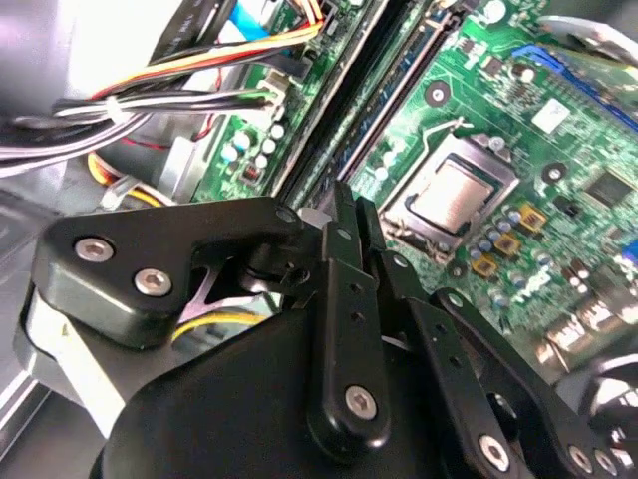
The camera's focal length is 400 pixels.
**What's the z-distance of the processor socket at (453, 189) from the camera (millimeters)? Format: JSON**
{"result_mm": 202}

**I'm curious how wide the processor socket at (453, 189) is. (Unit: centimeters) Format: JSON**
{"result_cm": 6.5}

